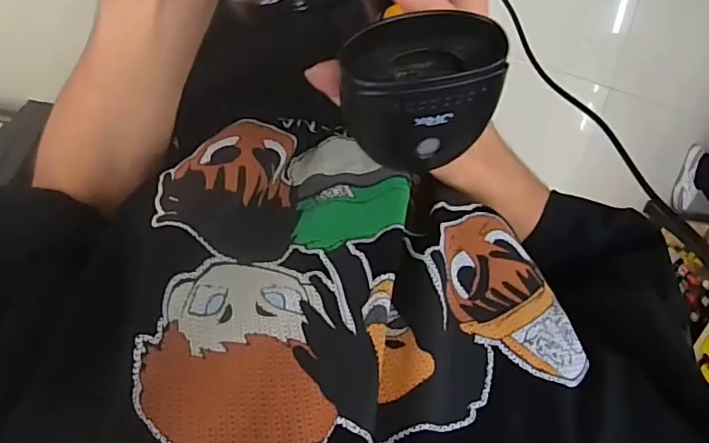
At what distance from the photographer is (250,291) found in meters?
0.269

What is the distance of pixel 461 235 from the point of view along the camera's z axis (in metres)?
0.314

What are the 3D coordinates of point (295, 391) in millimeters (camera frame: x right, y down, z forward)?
(-21, 71, 224)

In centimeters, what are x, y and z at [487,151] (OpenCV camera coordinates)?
(8.9, -4.3, 36.4)

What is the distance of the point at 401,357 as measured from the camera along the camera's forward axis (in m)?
0.244

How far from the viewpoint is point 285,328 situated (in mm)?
248

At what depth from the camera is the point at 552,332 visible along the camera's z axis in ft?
0.882

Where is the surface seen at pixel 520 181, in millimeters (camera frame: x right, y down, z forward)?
(117, -23, 379)

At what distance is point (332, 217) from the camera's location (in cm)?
31.3

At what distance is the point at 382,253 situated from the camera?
281 millimetres

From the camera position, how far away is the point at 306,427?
213mm

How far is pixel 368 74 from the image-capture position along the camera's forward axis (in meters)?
0.208

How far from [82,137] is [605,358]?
317 mm

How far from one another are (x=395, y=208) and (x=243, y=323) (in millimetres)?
112
